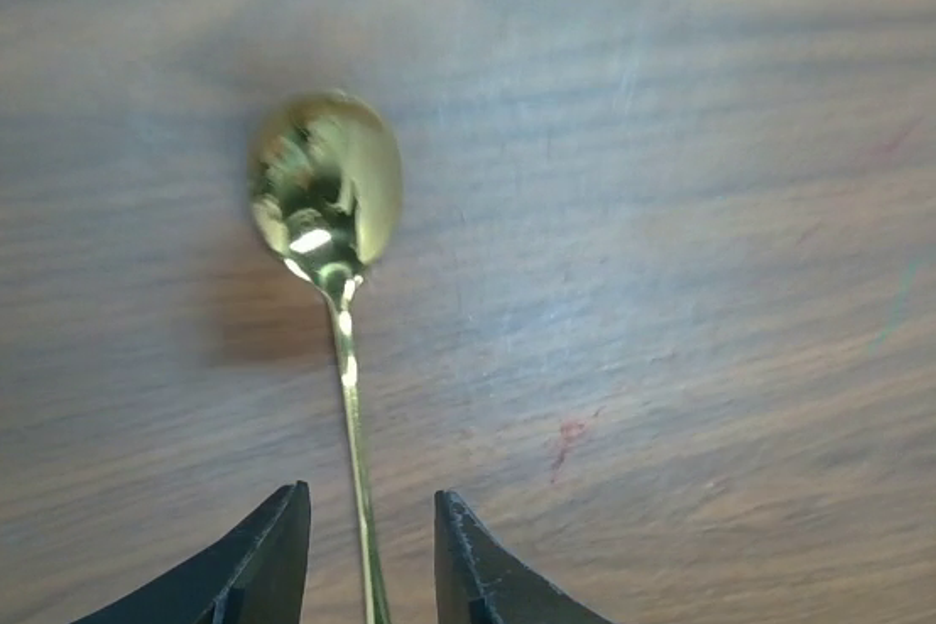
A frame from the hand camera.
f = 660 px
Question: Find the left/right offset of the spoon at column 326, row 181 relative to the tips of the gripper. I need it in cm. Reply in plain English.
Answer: The TCP must translate sideways to align with the spoon at column 326, row 181, by 1.0 centimeters to the left.

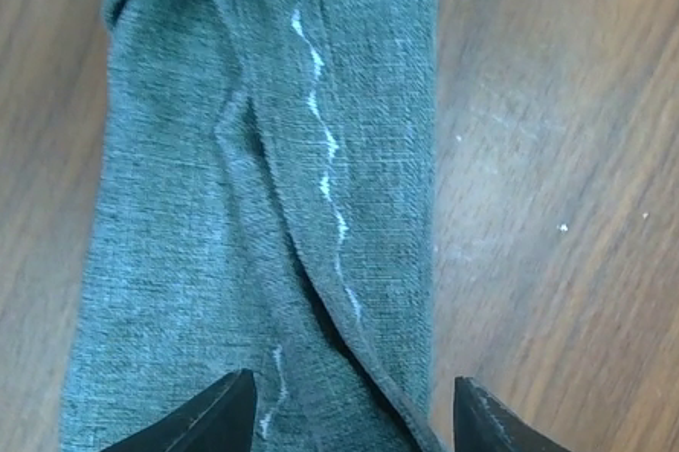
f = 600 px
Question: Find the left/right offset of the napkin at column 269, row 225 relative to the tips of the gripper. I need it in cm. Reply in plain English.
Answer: The TCP must translate sideways to align with the napkin at column 269, row 225, by 2.4 centimeters to the left.

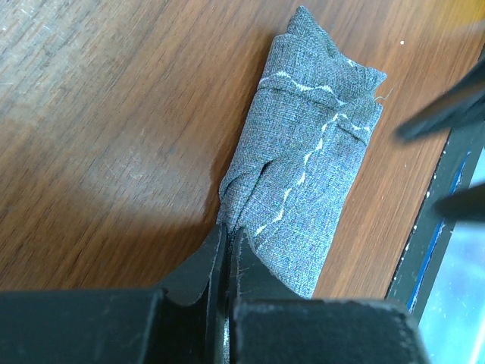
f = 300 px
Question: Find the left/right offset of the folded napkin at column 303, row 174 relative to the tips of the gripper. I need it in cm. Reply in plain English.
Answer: The TCP must translate sideways to align with the folded napkin at column 303, row 174, by 3.7 centimeters to the right.

